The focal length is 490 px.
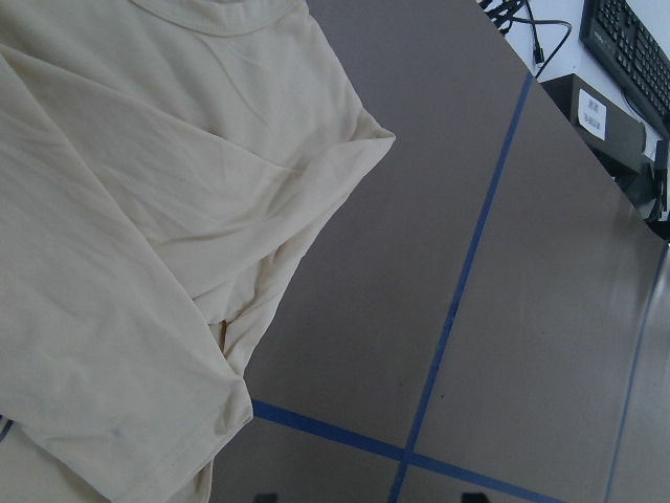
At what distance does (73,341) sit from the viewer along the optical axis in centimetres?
24.0

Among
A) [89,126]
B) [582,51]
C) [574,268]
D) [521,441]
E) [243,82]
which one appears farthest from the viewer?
[582,51]

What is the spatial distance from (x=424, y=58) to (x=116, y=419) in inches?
13.91

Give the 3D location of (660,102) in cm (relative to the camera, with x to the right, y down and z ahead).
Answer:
(58.2, -27.3, 86.8)

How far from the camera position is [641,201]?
0.715 m

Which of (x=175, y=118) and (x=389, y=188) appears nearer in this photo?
(x=175, y=118)

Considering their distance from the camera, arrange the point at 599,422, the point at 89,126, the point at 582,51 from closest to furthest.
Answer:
the point at 89,126 < the point at 599,422 < the point at 582,51

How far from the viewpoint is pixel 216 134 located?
0.295 metres

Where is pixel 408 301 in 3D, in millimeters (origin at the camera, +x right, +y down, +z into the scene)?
(61, 39, 404)

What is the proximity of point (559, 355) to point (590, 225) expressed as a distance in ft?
0.550

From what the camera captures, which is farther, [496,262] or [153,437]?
[496,262]

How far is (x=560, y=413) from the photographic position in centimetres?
56.0

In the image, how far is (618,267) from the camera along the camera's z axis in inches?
25.54

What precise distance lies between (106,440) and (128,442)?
11mm

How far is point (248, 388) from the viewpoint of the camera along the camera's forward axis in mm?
313

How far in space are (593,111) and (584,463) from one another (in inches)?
18.39

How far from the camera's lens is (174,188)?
0.277m

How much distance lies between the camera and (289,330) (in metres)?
0.332

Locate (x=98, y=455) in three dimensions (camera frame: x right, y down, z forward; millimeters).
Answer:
(-121, 103, 249)

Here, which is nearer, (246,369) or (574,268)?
(246,369)

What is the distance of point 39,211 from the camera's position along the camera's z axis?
0.775 feet

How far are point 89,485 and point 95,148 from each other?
0.176 meters
